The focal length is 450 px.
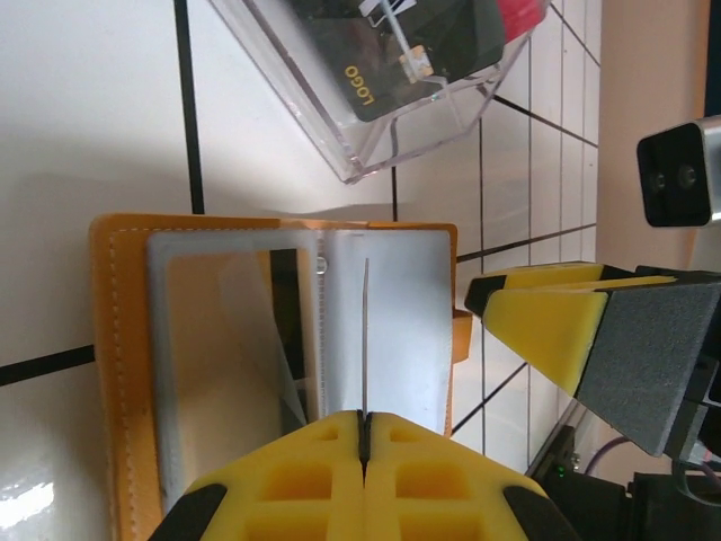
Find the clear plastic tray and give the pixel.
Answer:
(372, 148)

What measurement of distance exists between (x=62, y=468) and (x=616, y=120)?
70.0cm

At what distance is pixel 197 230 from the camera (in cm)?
11.3

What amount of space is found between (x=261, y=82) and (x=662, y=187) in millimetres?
173

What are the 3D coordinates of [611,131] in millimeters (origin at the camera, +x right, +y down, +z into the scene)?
(346, -194, 605)

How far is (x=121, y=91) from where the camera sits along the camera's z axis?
0.345ft

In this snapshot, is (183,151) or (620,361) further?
(620,361)

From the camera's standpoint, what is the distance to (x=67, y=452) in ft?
0.326

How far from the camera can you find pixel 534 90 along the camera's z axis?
35.5 centimetres

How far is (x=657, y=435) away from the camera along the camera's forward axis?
143 millimetres

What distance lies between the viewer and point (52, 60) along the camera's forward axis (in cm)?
9.4

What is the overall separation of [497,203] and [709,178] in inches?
5.44

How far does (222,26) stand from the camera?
0.414 feet

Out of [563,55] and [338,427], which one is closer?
[338,427]

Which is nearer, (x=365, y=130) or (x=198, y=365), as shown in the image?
(x=198, y=365)

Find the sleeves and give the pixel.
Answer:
[366, 339]

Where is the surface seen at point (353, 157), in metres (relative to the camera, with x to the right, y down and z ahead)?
(-0.002, -0.046, 0.176)

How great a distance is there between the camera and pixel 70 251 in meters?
0.098

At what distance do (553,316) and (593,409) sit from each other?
0.033 metres
